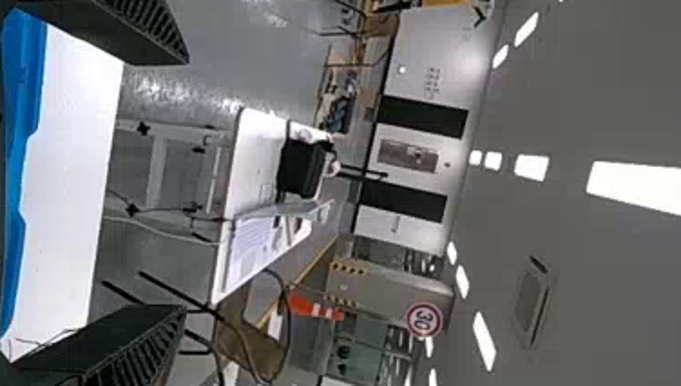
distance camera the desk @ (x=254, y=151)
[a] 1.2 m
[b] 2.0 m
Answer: [a]
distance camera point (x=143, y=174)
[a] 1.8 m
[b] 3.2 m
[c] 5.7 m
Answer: [a]
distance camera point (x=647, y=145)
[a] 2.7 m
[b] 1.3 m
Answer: [a]
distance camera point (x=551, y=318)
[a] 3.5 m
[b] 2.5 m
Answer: [a]
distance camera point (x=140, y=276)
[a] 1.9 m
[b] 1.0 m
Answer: [a]
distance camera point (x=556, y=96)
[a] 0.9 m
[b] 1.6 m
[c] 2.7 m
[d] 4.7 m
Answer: [d]
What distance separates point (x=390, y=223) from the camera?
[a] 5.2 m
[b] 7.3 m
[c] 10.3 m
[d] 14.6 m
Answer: [c]
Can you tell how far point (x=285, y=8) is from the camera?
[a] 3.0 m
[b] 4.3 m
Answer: [a]
